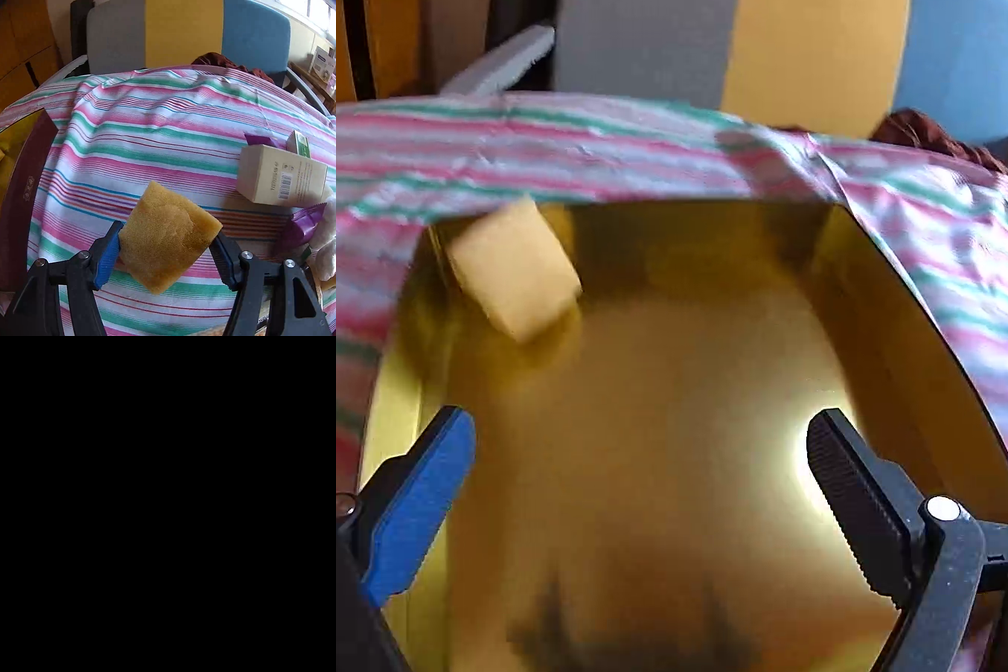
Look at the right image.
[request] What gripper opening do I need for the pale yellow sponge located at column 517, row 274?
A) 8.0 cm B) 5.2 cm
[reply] B)
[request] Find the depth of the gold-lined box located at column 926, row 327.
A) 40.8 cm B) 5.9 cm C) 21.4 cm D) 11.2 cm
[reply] C)
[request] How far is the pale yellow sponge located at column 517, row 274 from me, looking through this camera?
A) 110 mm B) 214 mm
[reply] B)
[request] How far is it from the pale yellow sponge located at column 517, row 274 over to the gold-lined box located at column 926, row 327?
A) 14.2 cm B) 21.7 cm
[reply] B)
